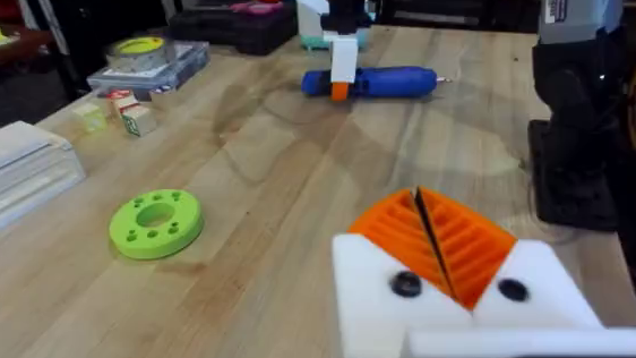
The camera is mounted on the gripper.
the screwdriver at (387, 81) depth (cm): 61.3
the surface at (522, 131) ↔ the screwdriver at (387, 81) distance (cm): 19.8
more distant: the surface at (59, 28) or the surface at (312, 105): surface at (59, 28)
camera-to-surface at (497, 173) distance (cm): 47.2
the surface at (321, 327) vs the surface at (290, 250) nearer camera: surface at (321, 327)
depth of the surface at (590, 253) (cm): 37.3
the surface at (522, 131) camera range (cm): 54.1
